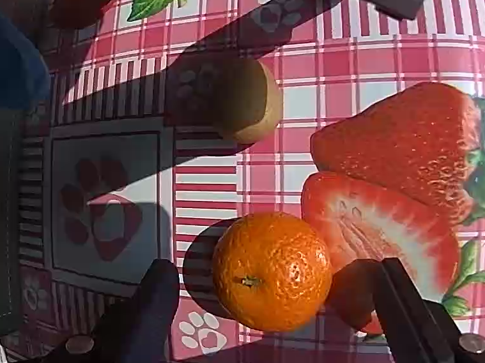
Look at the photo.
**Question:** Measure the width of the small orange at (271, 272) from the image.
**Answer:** About 3.5 cm, judging by the image.

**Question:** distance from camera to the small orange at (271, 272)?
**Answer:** It's about 10.6 cm away.

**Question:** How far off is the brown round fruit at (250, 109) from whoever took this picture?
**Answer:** I'd estimate 11.9 cm.

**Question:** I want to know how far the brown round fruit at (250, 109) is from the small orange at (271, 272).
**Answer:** Straight line: 4.9 cm.

